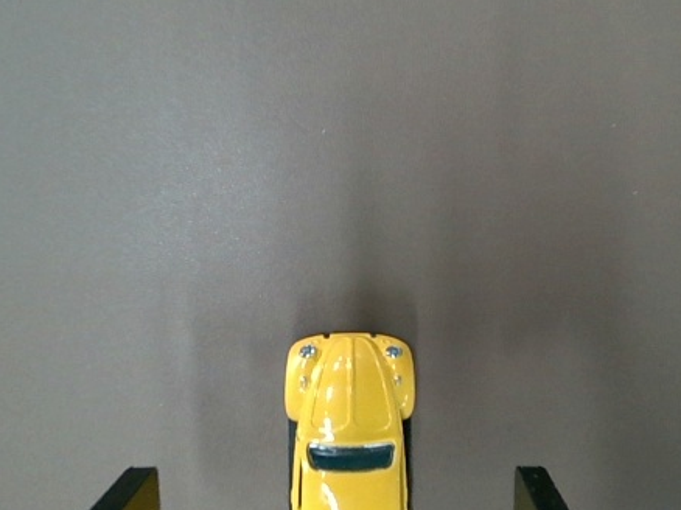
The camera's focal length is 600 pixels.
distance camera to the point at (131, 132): 228 mm
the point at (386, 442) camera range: 205 mm
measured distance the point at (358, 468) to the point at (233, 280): 82 mm
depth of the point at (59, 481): 234 mm
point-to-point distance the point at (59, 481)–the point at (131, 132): 135 mm
